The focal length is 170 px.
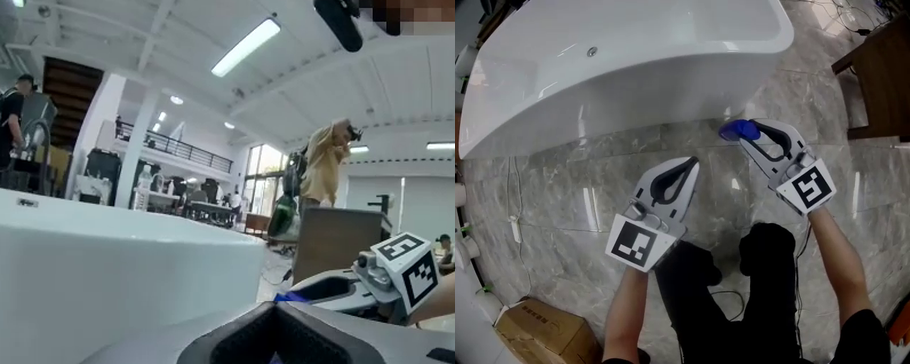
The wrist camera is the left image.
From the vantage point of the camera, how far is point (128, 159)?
2787mm

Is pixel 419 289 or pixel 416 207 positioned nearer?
pixel 419 289

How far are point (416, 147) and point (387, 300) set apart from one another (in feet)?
15.812

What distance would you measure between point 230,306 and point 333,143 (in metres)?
1.327

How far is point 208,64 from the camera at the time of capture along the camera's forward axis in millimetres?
2702

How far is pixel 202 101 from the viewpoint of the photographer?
3.442m

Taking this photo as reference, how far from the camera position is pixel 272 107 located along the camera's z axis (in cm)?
335.8

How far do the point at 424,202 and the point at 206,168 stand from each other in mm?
7095

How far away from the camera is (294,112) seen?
3318mm

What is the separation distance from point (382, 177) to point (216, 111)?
482.2 cm

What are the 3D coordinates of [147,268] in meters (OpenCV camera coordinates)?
(-0.116, 0.113, 0.218)

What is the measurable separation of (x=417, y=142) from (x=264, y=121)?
11.589 feet

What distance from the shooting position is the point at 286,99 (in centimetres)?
301.4

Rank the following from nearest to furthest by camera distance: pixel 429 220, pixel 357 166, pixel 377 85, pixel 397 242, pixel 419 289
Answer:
pixel 419 289
pixel 397 242
pixel 377 85
pixel 429 220
pixel 357 166

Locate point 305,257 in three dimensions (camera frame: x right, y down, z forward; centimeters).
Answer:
(45.9, 45.1, 88.7)

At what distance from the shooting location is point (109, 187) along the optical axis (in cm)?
230.5

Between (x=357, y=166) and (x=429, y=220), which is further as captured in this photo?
(x=357, y=166)

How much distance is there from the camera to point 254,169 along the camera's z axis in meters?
5.932

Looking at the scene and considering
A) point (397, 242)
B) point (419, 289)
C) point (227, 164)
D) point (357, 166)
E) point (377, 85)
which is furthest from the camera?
point (227, 164)

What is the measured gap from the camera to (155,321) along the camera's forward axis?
0.213 metres

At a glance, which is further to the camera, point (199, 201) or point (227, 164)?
point (227, 164)

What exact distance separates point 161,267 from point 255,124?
416.8 cm

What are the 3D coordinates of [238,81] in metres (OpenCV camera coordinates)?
(0.128, -1.757, 2.944)
